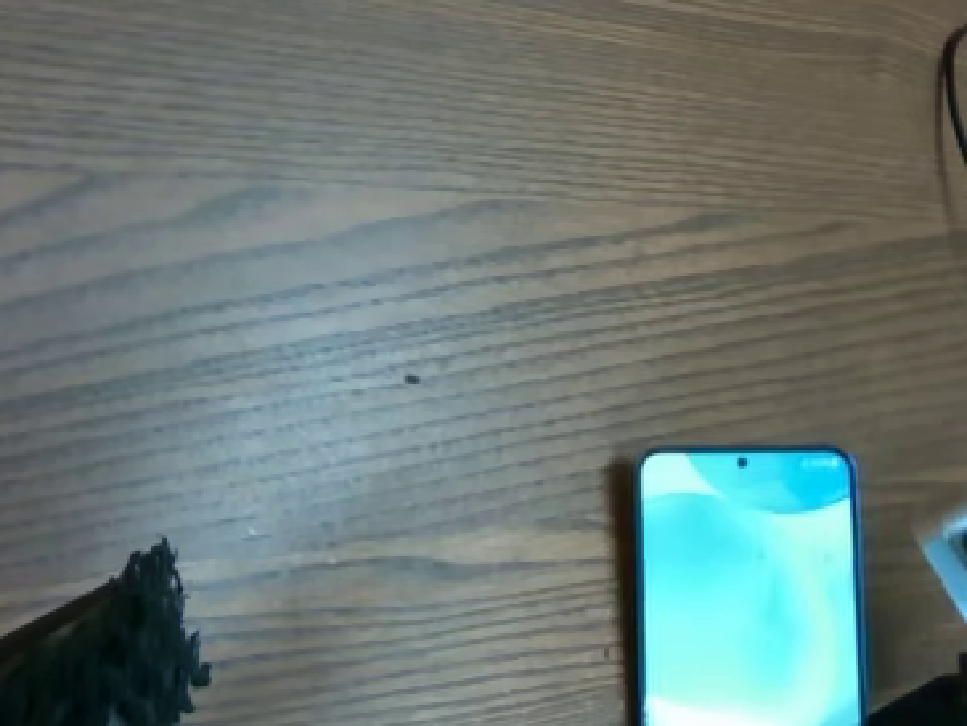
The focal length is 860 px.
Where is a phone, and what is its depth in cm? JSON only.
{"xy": [751, 610], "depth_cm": 30.8}
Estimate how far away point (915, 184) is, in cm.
43.3
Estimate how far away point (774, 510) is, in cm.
31.6
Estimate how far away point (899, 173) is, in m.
0.429
